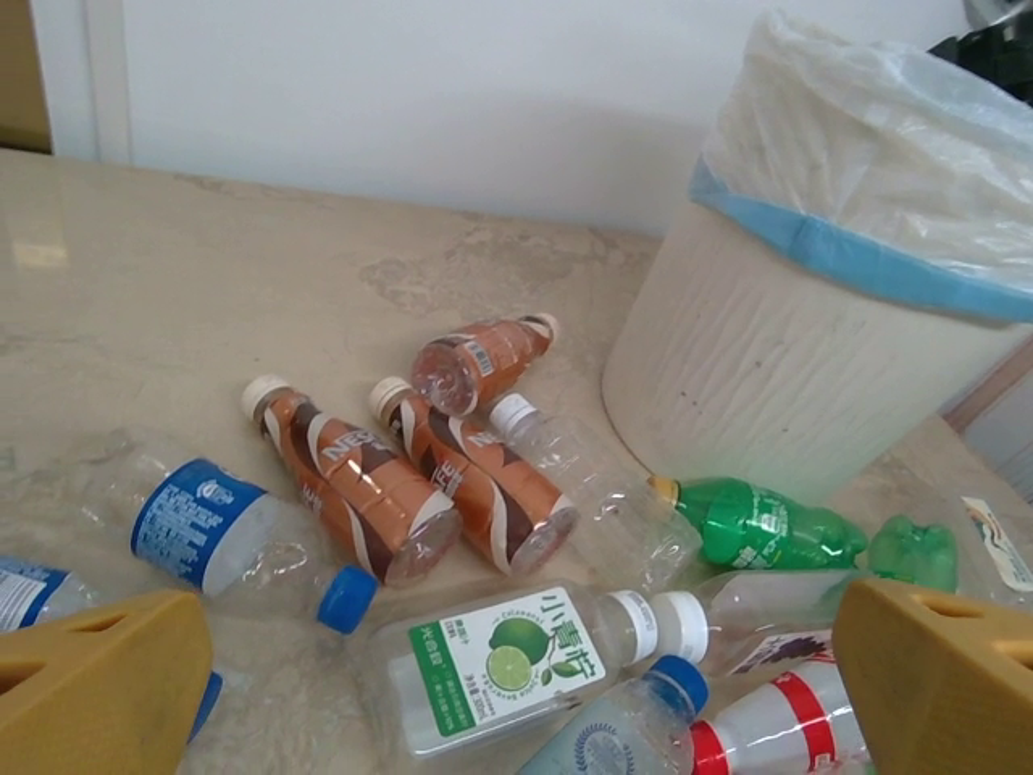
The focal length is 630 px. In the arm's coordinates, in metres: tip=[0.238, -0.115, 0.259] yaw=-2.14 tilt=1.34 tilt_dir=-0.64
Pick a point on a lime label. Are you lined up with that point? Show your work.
Lime label: at (501, 662)
Where the gripper would land if lowered vertically: below the picture
Offset right in the picture ~ 0.063 m
Offset up in the picture ~ 0.098 m
Picture right, in the arm's axes = (cos(yaw), sin(yaw)) = (cos(-2.14), sin(-2.14)) = (-0.539, -0.842)
Picture up, in the arm's axes = (-sin(yaw), cos(yaw)) = (0.842, -0.539)
Move = offset right * picture right + offset up * picture up = 0.063 * (-0.539, -0.842) + 0.098 * (0.842, -0.539) = (0.049, -0.106) m
New position = tip + move = (0.238, -0.115) + (0.049, -0.106) = (0.287, -0.221) m
Length of the move = sqrt(0.049**2 + (-0.106)**2) = 0.117 m
Lined up (within 0.02 m)? 0.117 >= 0.02, so no
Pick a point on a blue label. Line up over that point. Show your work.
Blue label: at (202, 525)
Where the gripper would land if lowered vertically: below the picture
Offset right in the picture ~ -0.090 m
Offset up in the picture ~ 0.131 m
Picture right, in the arm's axes = (cos(yaw), sin(yaw)) = (cos(-2.14), sin(-2.14)) = (-0.539, -0.842)
Picture up, in the arm's axes = (-sin(yaw), cos(yaw)) = (0.842, -0.539)
Move = offset right * picture right + offset up * picture up = -0.090 * (-0.539, -0.842) + 0.131 * (0.842, -0.539) = (0.159, 0.005) m
New position = tip + move = (0.238, -0.115) + (0.159, 0.005) = (0.397, -0.110) m
Length of the move = sqrt(0.159**2 + 0.005**2) = 0.159 m
Already lined up (within 0.02 m)? 0.159 >= 0.02, so no
